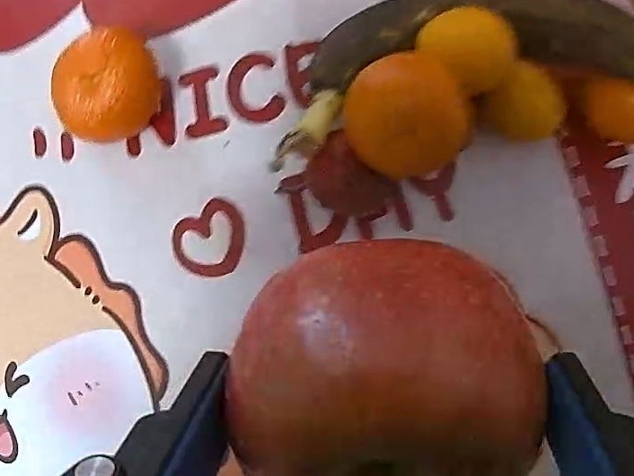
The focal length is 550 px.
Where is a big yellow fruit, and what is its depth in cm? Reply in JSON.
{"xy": [472, 41], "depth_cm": 18.0}
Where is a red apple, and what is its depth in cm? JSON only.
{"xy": [387, 369], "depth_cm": 9.0}
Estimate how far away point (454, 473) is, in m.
0.094
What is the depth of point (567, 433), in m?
0.095
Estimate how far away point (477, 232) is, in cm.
21.7
